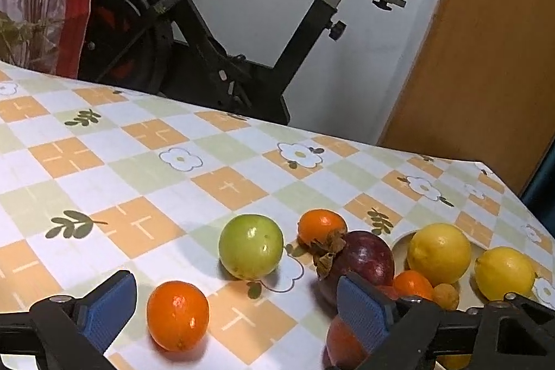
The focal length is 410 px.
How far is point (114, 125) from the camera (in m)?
0.427
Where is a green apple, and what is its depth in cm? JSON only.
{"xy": [251, 254], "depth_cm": 27.2}
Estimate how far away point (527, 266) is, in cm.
30.4
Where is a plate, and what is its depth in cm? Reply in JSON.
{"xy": [470, 293], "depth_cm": 33.5}
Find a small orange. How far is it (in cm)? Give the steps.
Location: (177, 315)
Endpoints: (146, 319), (209, 319)
Size in the image = 209 - 146 = 63 px
Physical size: about 3.6 cm
Distance = focal length * physical size / size in the image = 410 * 3.6 / 63 = 23.4 cm
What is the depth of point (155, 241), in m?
0.300
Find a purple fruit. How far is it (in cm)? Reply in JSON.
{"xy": [364, 258], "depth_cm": 26.4}
